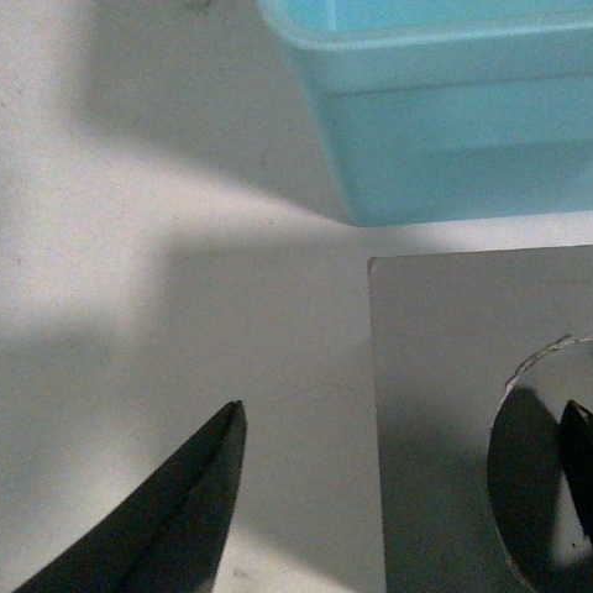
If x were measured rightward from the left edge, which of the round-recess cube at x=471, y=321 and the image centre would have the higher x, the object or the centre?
the object
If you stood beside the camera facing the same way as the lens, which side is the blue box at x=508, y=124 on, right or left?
right
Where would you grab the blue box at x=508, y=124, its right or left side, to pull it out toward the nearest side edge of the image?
right
